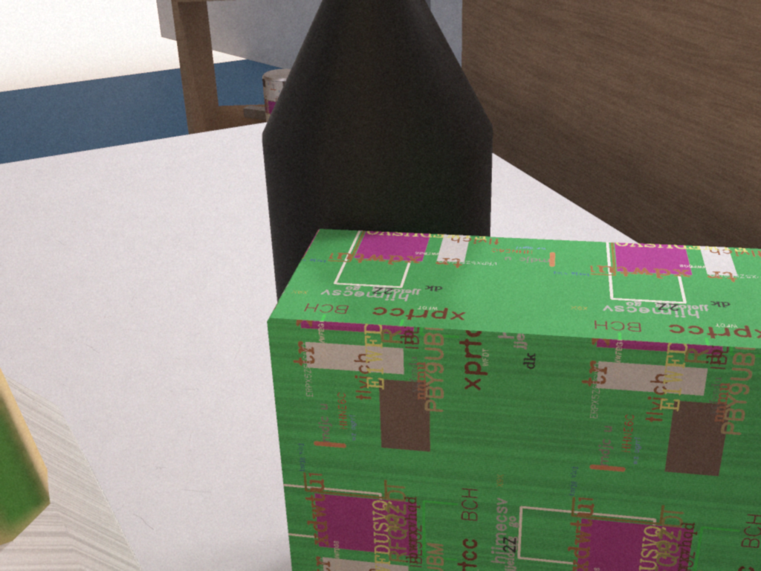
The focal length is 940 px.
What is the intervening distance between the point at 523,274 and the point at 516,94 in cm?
84.2

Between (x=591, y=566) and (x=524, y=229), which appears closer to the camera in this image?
(x=591, y=566)

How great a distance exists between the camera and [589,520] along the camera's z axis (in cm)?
28.6

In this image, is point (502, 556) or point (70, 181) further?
point (70, 181)

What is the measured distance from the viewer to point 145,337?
687 millimetres

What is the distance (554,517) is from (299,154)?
0.148 meters

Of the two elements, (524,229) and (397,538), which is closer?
(397,538)

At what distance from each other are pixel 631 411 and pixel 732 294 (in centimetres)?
4.8

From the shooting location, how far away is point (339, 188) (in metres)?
0.327

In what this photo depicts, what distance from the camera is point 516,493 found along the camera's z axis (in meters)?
0.287

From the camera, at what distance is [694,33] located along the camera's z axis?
80.1cm

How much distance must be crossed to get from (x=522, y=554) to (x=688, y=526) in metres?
0.051

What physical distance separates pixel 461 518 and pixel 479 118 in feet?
0.469

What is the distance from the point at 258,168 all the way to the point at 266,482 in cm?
51.1

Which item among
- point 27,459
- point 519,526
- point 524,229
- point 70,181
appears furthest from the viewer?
point 70,181

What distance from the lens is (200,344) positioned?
0.675m

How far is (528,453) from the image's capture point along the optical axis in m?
0.279

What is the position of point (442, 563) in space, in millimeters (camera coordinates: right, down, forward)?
(20, 90, 305)

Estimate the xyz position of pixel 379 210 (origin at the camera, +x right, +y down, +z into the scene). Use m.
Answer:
(0.000, -0.026, 0.328)

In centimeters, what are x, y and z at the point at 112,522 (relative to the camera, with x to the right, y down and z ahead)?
(-6.2, 5.4, 21.7)

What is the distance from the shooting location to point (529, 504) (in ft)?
0.944

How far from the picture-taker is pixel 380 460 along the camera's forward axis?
29.0 centimetres

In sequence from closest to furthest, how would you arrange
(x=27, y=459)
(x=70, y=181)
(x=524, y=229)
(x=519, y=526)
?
1. (x=27, y=459)
2. (x=519, y=526)
3. (x=524, y=229)
4. (x=70, y=181)
